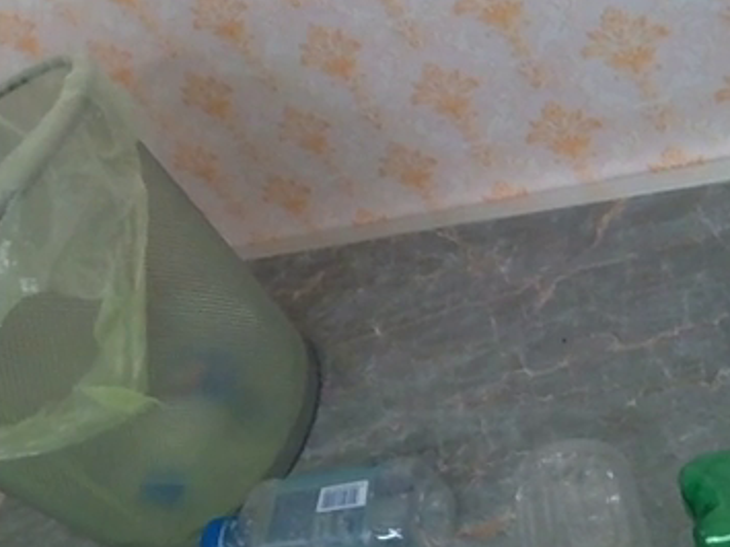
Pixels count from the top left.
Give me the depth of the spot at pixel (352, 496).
The depth is 45.8 cm.

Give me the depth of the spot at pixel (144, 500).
The depth is 52.8 cm.

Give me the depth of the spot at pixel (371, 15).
The depth is 57.6 cm.

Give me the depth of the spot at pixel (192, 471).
The depth is 52.7 cm.

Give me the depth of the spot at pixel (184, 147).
The depth is 76.9 cm.

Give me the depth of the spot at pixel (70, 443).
The depth is 47.4 cm.

